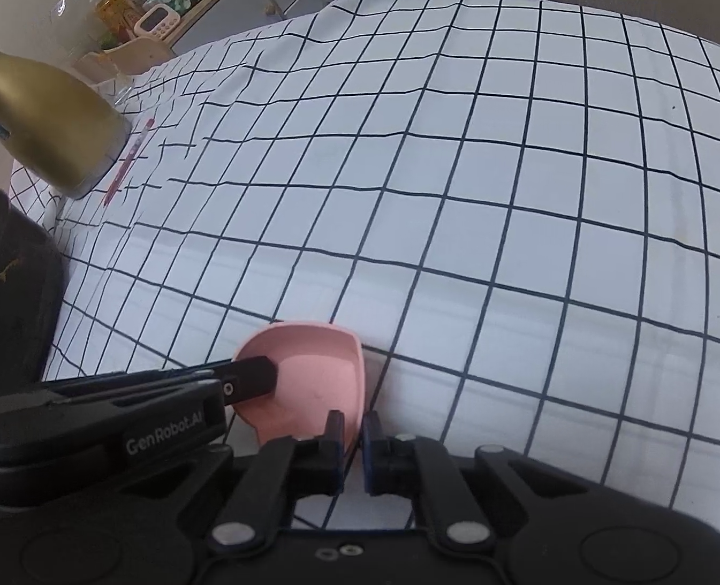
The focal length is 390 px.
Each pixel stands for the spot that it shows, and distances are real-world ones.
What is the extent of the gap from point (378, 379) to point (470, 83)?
0.712 ft

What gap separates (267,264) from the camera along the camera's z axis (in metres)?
0.251

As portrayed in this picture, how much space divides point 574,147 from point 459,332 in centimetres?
13.5

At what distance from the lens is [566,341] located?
0.546 feet

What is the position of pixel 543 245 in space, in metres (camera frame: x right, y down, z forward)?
(0.094, -0.025, 0.189)

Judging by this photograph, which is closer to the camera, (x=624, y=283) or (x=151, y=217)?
(x=624, y=283)

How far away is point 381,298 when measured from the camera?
0.210 m

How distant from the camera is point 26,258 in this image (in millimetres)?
306

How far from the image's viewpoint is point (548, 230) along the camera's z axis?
0.627 ft

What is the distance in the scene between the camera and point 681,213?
0.164 m

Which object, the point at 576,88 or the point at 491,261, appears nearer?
the point at 491,261

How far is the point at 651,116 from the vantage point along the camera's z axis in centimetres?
19.1

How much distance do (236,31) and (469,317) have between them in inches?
30.10

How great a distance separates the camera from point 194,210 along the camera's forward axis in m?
0.308

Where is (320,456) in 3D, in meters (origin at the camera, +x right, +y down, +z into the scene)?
(-0.010, 0.043, 0.098)

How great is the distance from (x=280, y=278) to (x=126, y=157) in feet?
1.159

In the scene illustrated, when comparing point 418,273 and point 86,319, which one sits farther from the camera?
point 86,319

